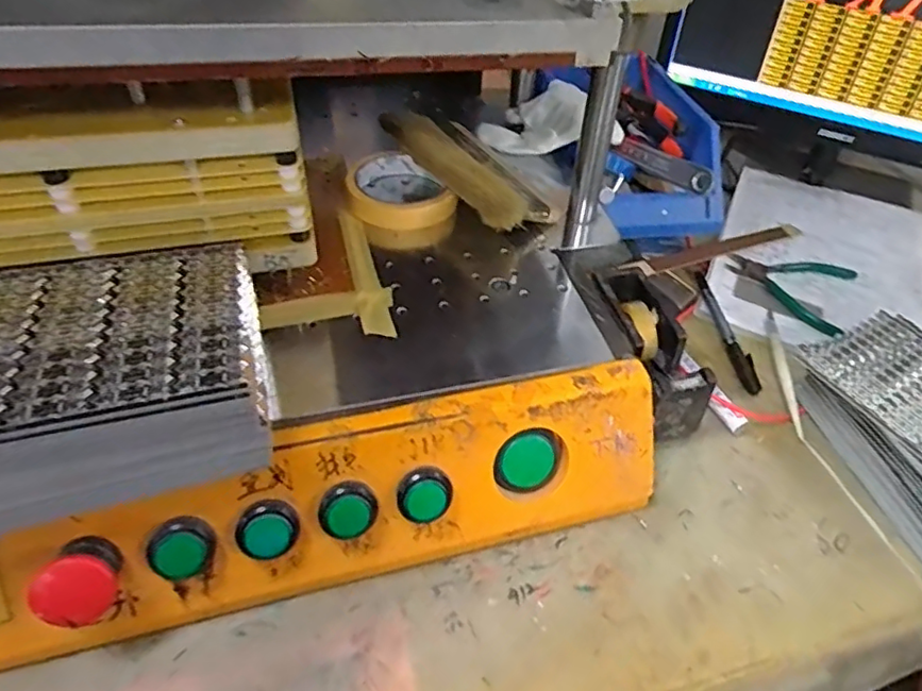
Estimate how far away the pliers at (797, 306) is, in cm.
61.9
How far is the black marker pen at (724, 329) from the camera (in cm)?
55.7
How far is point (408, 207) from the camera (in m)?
0.514
